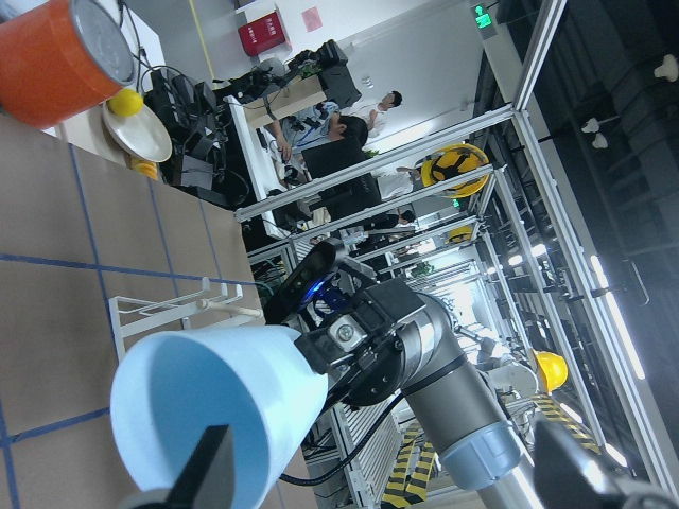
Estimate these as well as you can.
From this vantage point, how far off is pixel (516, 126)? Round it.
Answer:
1.30 m from the camera.
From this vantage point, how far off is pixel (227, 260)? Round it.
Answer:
1.25 m from the camera.
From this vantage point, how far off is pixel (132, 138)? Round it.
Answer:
1.28 m from the camera.
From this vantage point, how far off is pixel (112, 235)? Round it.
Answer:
0.84 m from the camera.
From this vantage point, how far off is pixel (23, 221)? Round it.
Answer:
0.66 m from the camera.
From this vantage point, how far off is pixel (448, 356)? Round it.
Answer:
0.45 m from the camera.
